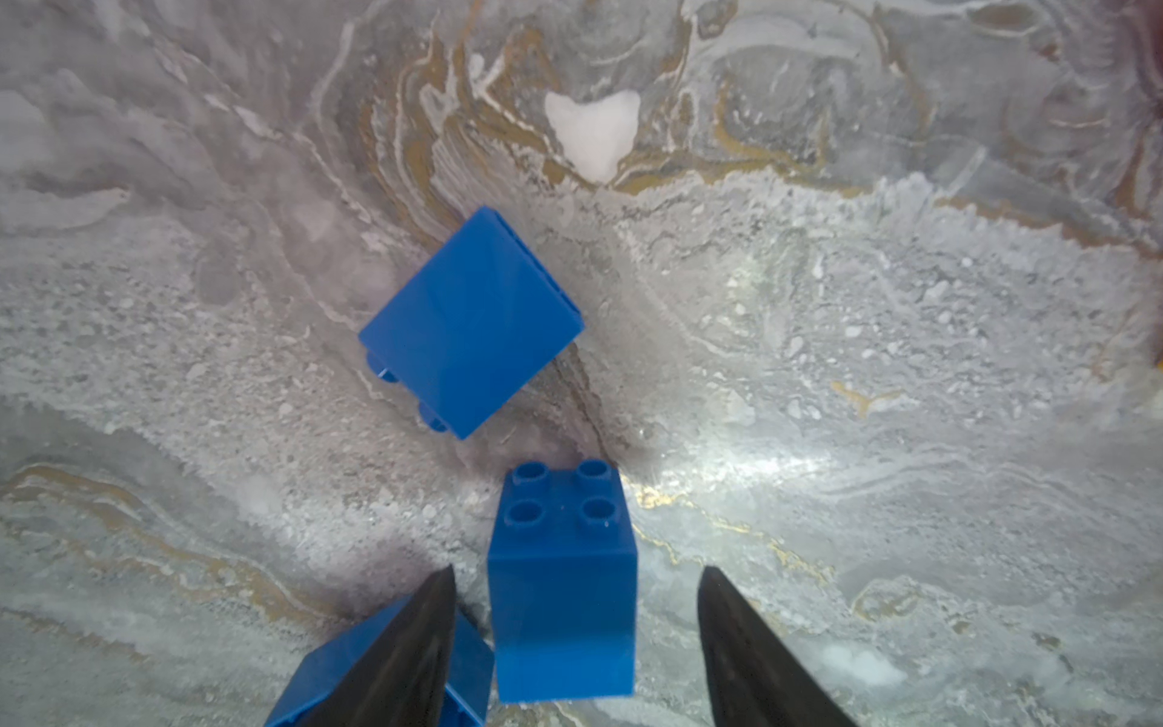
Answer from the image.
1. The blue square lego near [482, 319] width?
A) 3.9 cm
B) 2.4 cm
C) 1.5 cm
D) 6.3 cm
A
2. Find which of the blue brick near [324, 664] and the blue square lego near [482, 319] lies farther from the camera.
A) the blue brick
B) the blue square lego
A
